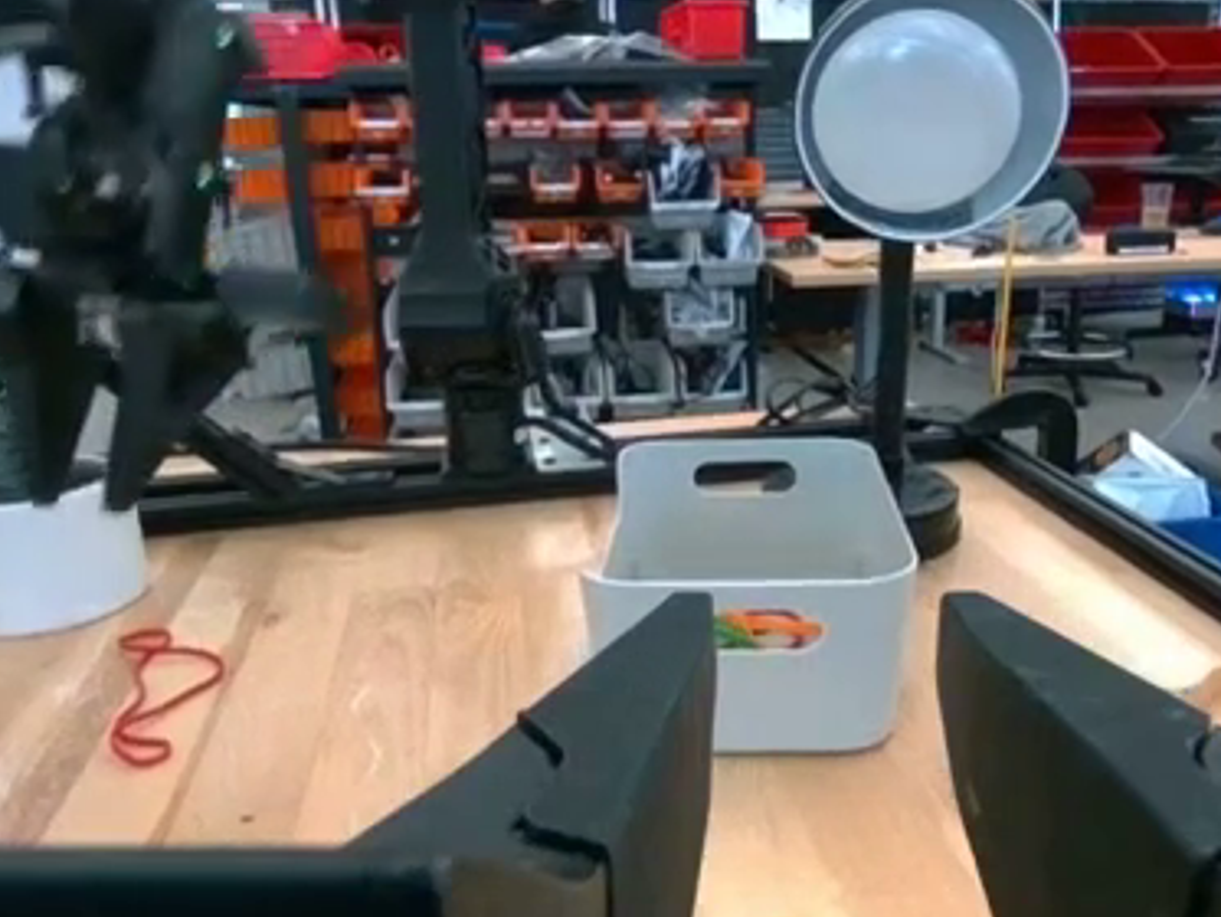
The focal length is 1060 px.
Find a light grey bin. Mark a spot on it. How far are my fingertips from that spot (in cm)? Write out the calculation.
Where the fingertips would meet: at (822, 635), depth: about 10.9 cm
Light grey bin: at (797, 548), depth: about 59.9 cm
Forward = object depth - fingertip depth = 59.9 - 10.9 = 49.0 cm
Right of the fingertips: about 3.3 cm
Down from the fingertips: about 3.4 cm
Distance = sqrt(forward^2 + right^2 + down^2) = sqrt(49.0^2 + 3.3^2 + 3.4^2) = 49.2 cm
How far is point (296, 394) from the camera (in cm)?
283.1
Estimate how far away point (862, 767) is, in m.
0.43
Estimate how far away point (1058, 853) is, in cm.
7.7
